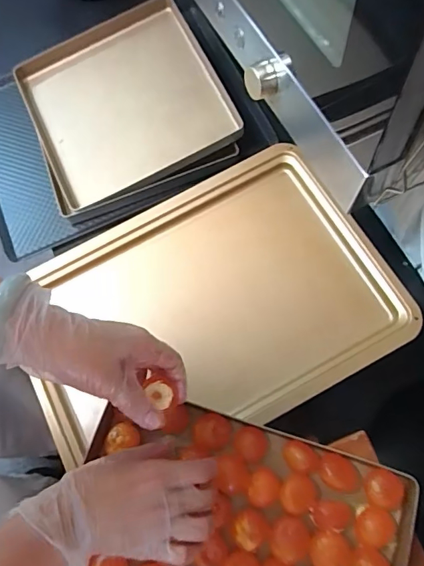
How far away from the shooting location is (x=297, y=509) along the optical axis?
39.6cm

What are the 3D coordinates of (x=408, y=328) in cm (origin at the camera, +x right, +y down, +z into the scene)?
(25.2, 5.8, 59.1)

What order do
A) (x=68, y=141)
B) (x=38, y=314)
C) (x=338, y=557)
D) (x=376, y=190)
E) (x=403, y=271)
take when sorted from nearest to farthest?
1. (x=38, y=314)
2. (x=338, y=557)
3. (x=376, y=190)
4. (x=403, y=271)
5. (x=68, y=141)

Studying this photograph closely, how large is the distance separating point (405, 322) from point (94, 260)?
17.00 inches

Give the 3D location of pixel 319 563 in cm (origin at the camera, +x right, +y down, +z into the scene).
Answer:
(8.9, 23.1, 38.2)

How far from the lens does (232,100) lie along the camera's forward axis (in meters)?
0.735

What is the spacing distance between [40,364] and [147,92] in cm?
55.2

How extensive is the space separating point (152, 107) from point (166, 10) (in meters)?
0.175

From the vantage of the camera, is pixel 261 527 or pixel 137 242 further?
pixel 137 242

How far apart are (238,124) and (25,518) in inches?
22.14

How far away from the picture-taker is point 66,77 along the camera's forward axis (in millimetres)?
775

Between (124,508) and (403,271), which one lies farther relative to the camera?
(403,271)

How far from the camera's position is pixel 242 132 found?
2.244ft

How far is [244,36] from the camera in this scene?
55.2 cm

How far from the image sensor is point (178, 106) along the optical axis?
72.1 cm

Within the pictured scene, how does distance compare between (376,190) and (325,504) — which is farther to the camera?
(376,190)

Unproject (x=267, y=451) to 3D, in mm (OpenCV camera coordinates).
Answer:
(51, 157, 431)

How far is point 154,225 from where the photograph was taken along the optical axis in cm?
68.4

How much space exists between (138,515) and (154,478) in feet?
0.091

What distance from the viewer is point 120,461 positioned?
373mm

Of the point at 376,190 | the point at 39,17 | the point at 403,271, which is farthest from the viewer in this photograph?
the point at 39,17

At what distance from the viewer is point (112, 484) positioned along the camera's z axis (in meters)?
0.351

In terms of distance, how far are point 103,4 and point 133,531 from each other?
90.9cm
